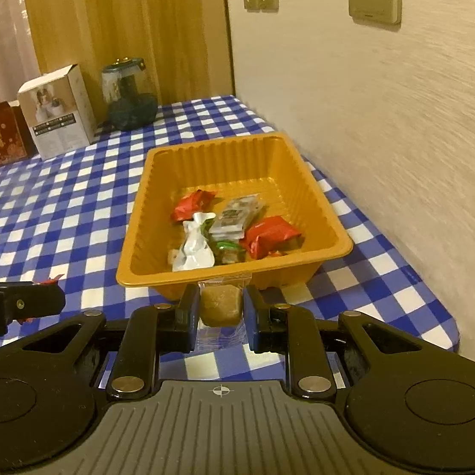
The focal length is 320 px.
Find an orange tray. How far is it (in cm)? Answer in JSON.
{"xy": [267, 166], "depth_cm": 48.7}
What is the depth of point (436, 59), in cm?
21.2
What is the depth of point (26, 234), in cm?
45.7
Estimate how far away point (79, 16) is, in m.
0.625
